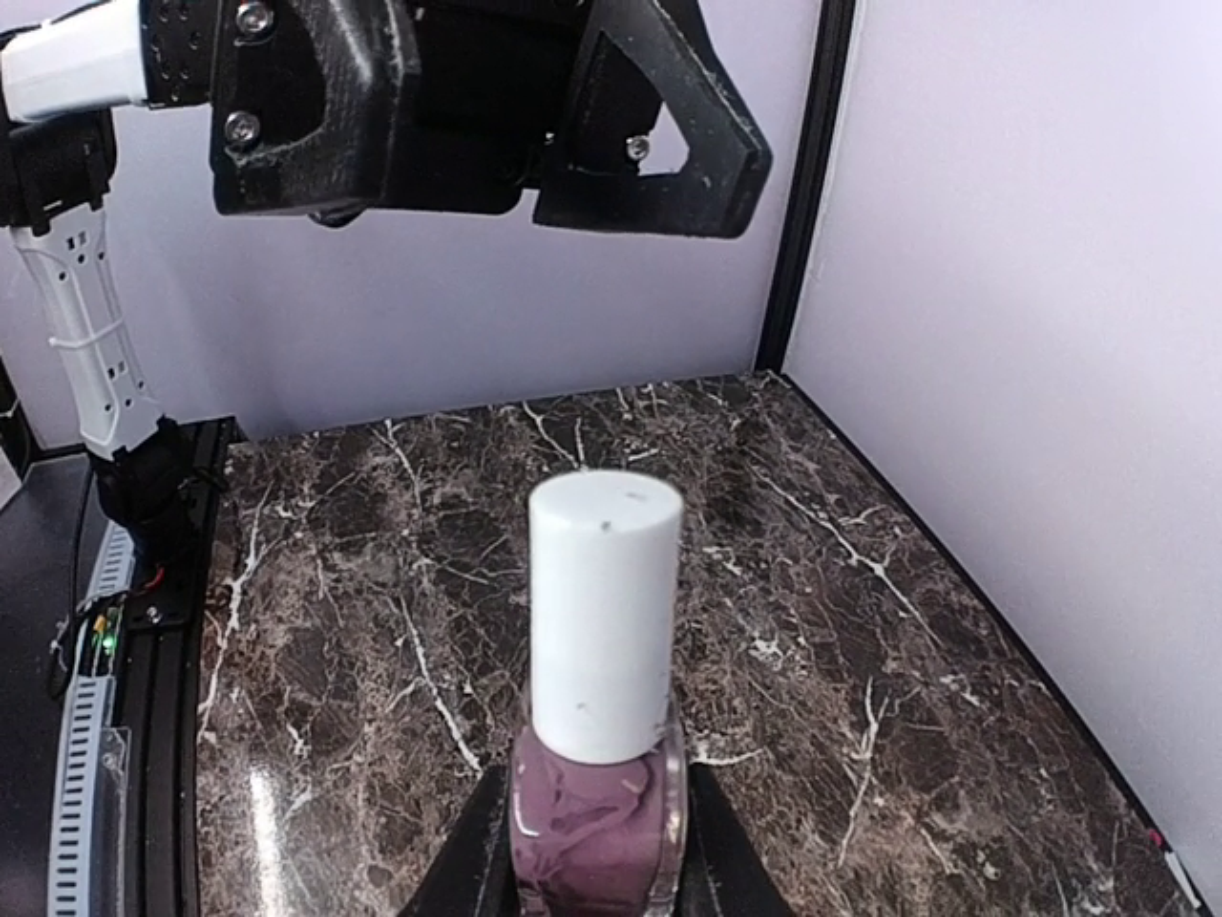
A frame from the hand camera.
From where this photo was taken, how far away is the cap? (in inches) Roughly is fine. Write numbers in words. Two inches.
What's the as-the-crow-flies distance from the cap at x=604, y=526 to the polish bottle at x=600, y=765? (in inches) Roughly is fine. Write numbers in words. One inch.
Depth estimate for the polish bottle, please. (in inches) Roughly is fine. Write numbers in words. Three inches.
